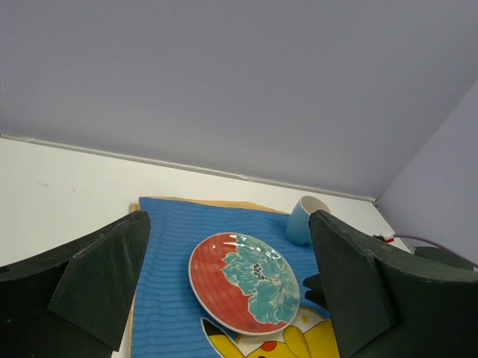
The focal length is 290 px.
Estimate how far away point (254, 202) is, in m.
0.77
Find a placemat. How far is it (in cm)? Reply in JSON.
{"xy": [168, 324], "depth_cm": 43.7}
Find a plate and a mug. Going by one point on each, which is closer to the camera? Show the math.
Plate: pixel (243, 281), depth ~ 54.5 cm
Mug: pixel (297, 233), depth ~ 67.5 cm
Compare the depths: 54.5 < 67.5
Answer: plate
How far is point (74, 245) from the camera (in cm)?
9.7
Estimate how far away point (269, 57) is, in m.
0.67
